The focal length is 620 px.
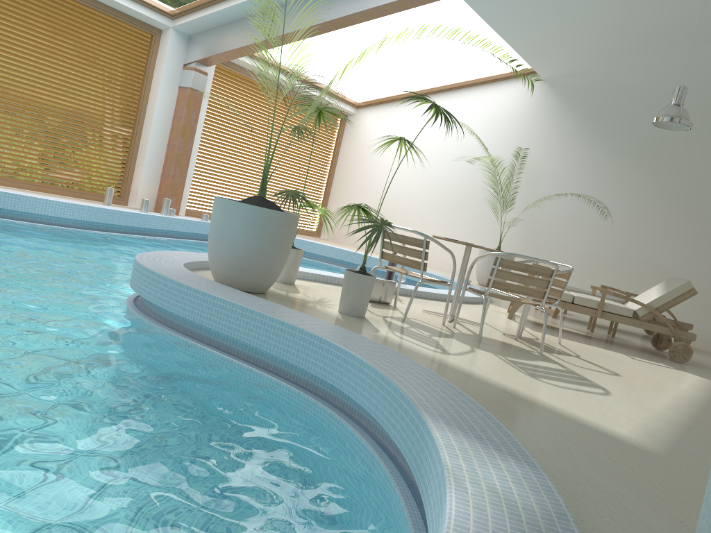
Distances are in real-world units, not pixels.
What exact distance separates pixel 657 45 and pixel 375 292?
786 cm

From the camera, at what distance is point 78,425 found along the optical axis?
2.31 m

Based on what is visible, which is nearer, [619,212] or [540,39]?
[540,39]

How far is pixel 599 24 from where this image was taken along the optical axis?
9.63 metres

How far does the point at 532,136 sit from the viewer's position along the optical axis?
12.0 metres

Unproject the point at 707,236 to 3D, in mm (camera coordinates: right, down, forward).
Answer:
(5849, -502, 10242)

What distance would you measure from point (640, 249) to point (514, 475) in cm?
1005

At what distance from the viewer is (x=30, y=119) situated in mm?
9136

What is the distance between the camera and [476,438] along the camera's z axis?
215 cm

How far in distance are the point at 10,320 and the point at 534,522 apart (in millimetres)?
3021

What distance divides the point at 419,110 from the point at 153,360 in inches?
443

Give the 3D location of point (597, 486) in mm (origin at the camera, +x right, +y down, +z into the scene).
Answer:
(860, 781, 2190)

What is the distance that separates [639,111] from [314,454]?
34.5 ft

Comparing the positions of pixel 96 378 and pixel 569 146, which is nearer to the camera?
pixel 96 378

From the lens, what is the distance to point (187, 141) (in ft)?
34.5

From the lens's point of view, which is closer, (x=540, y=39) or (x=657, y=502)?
(x=657, y=502)

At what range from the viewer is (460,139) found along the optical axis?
42.4 ft

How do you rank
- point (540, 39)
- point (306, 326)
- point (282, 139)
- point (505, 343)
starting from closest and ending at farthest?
point (306, 326)
point (505, 343)
point (540, 39)
point (282, 139)

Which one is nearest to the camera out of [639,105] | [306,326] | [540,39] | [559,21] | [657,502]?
[657,502]

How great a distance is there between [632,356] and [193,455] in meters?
5.06

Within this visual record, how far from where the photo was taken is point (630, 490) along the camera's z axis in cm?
223

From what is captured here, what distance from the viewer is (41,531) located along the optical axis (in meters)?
1.63

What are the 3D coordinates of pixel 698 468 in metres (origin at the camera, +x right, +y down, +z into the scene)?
(1.51, 0.89, 2.71)
